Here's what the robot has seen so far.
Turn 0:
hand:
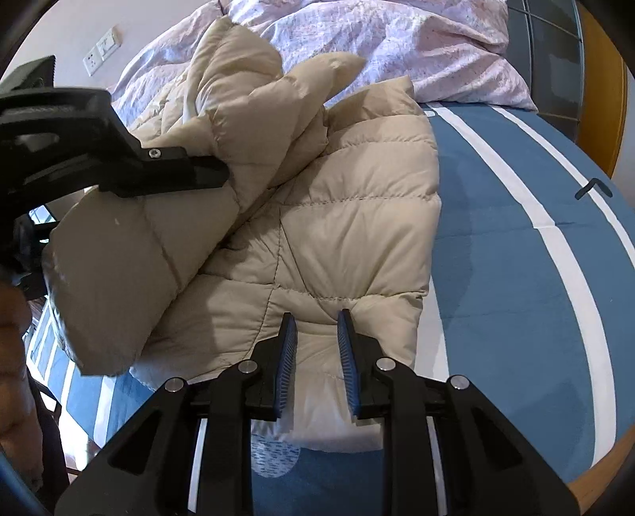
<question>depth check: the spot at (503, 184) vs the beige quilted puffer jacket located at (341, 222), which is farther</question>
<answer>the spot at (503, 184)</answer>
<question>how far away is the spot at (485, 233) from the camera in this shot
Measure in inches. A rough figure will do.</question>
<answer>6 in</answer>
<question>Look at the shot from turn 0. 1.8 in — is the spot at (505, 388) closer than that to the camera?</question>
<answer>nope</answer>
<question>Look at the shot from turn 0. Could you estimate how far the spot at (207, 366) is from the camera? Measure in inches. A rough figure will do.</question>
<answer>4 in</answer>
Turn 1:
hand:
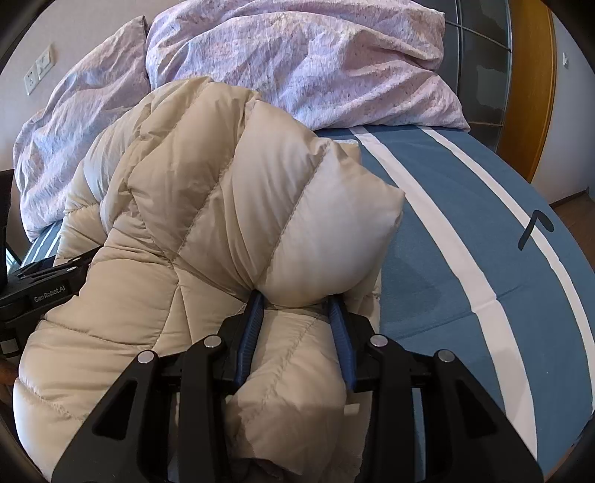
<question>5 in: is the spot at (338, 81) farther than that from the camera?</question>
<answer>yep</answer>
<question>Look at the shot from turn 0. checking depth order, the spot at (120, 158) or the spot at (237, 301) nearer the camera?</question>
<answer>the spot at (120, 158)</answer>
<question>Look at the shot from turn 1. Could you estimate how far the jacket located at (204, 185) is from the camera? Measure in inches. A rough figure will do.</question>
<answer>4 in</answer>
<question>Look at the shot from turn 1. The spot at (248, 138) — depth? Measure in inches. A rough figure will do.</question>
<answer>4 in</answer>
